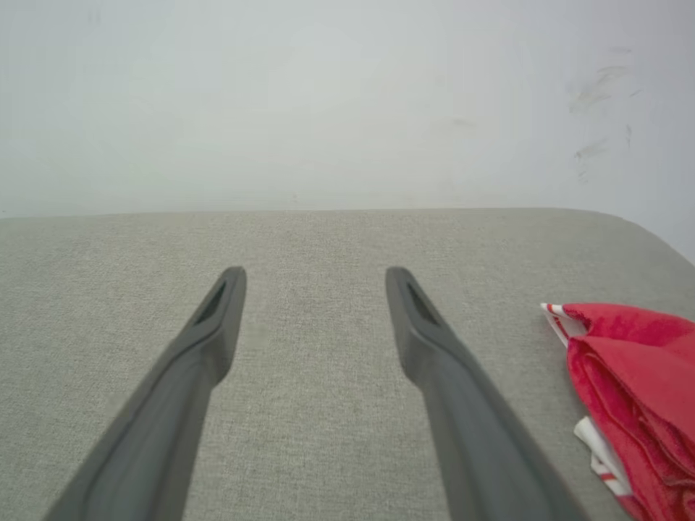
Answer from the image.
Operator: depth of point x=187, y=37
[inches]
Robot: Approx. 19.1 inches
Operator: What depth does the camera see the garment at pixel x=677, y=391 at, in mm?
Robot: Approx. 206 millimetres
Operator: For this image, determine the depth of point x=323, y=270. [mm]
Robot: Approx. 343 millimetres
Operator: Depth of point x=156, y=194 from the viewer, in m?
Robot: Approx. 0.621 metres
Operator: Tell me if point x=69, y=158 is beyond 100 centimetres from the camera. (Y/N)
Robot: N
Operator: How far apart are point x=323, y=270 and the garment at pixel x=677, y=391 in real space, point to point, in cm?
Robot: Approx. 25.6 centimetres
